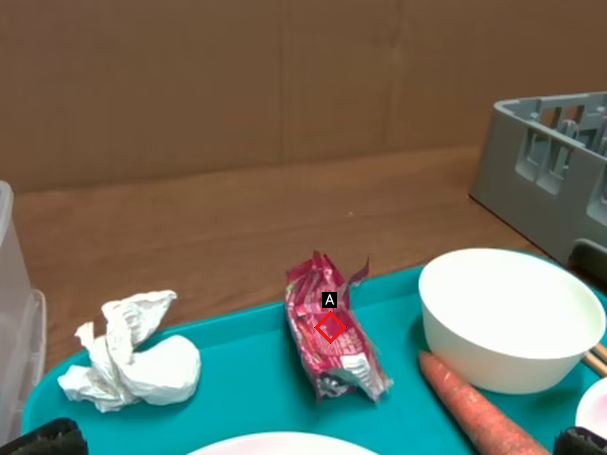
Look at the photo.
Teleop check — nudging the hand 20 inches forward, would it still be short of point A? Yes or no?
No
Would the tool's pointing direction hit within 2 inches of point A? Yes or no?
No
